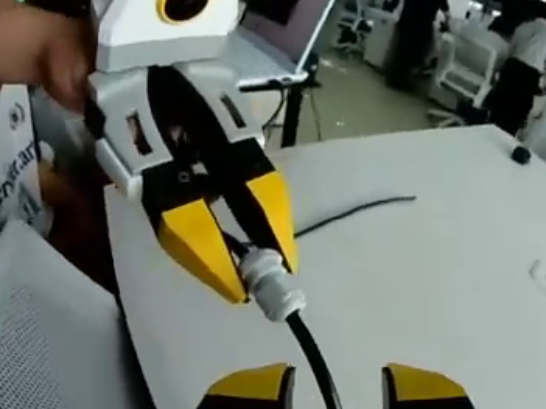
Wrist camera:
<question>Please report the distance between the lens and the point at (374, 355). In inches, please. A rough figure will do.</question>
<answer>13 in</answer>
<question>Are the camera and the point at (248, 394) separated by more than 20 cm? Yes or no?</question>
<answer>no</answer>
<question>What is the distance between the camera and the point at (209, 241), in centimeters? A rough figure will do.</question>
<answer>13 cm</answer>
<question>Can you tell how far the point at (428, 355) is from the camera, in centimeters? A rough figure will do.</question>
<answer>32 cm</answer>
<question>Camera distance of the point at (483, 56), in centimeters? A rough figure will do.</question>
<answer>213 cm</answer>
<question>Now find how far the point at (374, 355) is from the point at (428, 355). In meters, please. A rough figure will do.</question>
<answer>0.07 m</answer>
